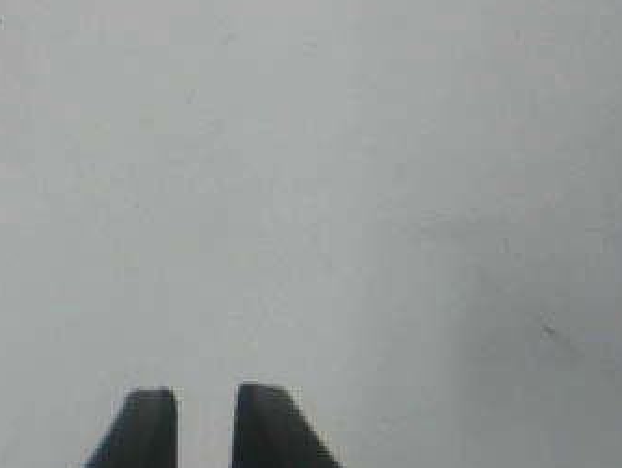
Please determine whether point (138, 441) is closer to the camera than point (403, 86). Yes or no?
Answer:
yes
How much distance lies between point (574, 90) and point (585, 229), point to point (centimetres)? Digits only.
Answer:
3.6
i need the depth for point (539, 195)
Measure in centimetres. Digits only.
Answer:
24.6
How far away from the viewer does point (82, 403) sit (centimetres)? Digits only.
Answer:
26.5
